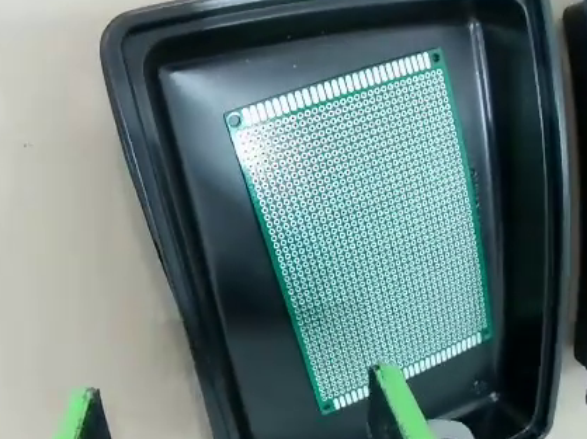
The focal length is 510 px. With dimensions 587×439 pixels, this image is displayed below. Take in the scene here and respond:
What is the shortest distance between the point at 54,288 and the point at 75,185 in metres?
0.035

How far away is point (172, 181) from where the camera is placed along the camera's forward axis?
138mm

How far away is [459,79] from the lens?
0.569 ft

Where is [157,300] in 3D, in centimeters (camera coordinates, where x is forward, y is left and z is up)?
(16.2, 4.5, -2.7)

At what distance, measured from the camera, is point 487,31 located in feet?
0.545

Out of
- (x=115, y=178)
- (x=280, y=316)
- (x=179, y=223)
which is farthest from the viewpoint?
(x=280, y=316)

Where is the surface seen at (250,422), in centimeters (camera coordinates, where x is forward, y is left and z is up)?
(17.8, 1.5, -7.6)

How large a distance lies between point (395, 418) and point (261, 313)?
6.8 centimetres

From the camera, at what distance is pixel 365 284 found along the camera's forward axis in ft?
0.595

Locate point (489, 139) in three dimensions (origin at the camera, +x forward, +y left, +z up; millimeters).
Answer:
(182, -74, 30)

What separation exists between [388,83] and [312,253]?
0.063 m

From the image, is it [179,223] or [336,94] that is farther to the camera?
[336,94]

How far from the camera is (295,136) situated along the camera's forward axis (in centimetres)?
16.2

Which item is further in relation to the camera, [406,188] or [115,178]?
[406,188]

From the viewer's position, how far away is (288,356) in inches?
7.01

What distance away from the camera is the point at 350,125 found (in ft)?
0.546

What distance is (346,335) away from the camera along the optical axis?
0.184 metres

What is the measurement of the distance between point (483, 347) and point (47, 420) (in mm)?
178

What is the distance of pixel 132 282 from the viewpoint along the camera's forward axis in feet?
0.518

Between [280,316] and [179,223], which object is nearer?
[179,223]

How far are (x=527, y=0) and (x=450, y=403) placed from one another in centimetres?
16.4

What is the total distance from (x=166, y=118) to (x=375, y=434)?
109 mm

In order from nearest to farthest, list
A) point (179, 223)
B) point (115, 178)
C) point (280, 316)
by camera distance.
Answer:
point (179, 223) < point (115, 178) < point (280, 316)
